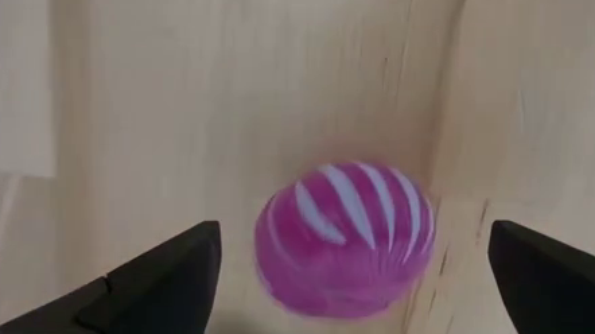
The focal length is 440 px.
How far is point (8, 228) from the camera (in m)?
0.169
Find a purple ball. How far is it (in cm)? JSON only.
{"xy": [346, 222], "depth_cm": 11.3}
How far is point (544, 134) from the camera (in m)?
0.149
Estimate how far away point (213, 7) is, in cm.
14.5
